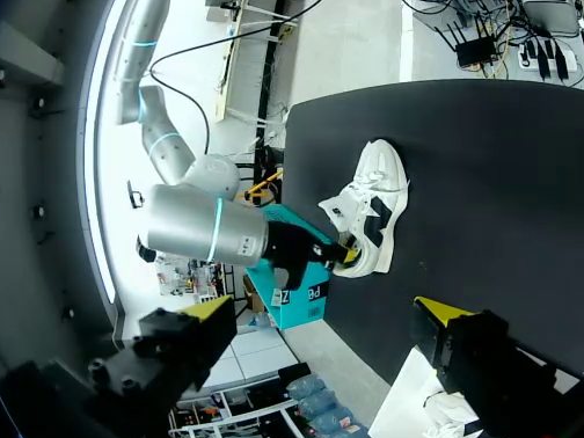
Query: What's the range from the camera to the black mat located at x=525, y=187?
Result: The camera is 0.22 m from the black mat located at x=525, y=187.
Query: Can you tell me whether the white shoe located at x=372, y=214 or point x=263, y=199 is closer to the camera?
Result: The white shoe located at x=372, y=214 sits closer.
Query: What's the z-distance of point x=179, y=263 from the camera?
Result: The camera is 3.34 m from point x=179, y=263.
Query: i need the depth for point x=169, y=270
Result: That's 3.31 m.
